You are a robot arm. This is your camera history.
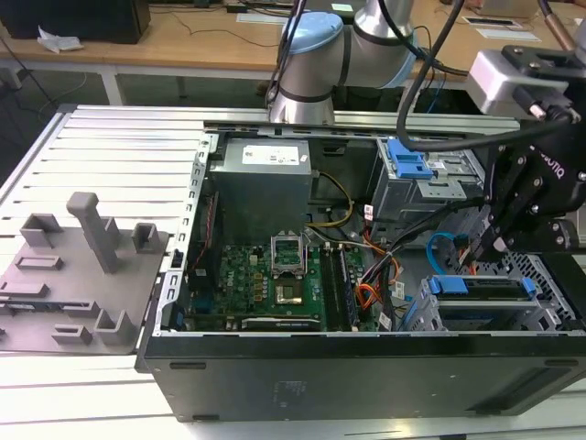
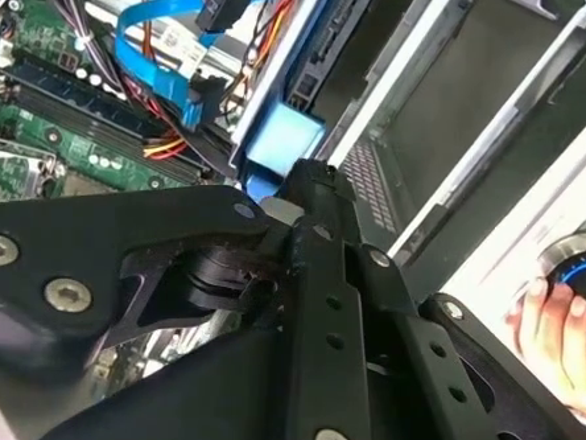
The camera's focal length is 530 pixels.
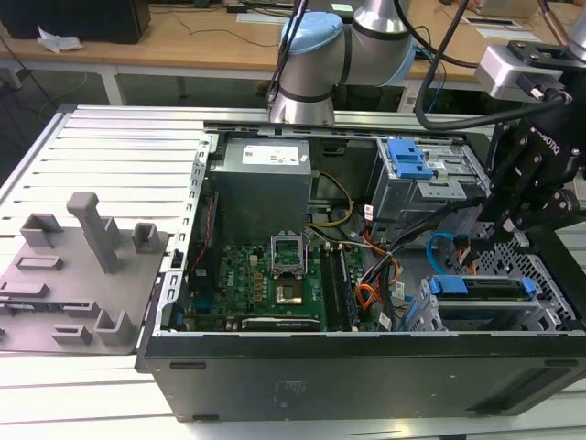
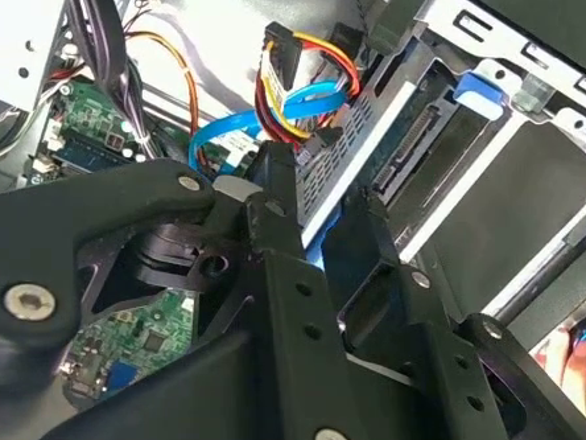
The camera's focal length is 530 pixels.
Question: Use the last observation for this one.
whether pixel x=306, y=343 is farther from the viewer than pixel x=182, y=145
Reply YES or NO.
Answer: NO

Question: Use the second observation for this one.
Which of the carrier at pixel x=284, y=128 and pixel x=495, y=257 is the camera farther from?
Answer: pixel x=495, y=257

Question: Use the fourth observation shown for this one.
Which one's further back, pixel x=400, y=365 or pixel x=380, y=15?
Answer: pixel x=380, y=15

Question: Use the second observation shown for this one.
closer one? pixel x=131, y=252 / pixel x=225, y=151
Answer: pixel x=131, y=252

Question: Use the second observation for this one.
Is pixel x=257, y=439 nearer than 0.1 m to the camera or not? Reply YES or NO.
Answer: YES

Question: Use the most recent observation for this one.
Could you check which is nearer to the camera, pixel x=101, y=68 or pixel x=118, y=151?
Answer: pixel x=101, y=68

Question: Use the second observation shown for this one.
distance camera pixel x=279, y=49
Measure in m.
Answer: 0.197 m

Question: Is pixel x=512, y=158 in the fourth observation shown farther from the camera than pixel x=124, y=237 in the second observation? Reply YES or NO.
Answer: YES

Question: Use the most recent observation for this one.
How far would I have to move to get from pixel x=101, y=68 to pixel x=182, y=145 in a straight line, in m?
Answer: 0.079 m

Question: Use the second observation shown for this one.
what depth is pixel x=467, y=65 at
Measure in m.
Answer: 0.280 m

